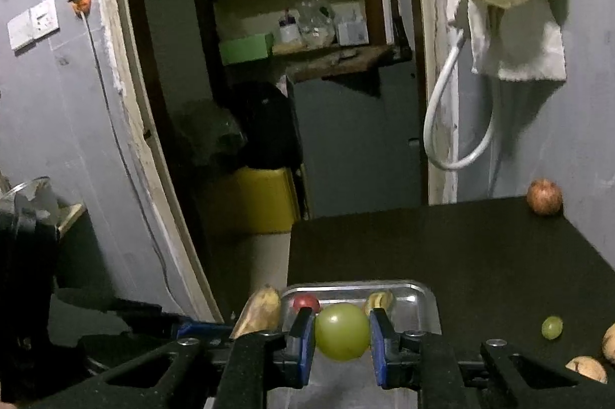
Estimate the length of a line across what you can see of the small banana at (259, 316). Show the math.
Actual size ≈ 2.8 cm
Endpoints: (243, 308), (278, 326)
Size in pixels = sqrt((278 - 243)^2 + (326 - 308)^2) = 39 px
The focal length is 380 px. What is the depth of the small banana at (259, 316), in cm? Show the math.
Distance from the camera = focal length * actual size / size in pixels = 380 * 2.8 / 39 = 27.3 cm
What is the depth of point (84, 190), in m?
0.825
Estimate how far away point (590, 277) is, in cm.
44.9
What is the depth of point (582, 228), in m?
0.529
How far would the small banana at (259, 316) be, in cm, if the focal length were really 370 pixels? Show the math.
Distance from the camera = focal length * actual size / size in pixels = 370 * 2.8 / 39 = 26.6 cm
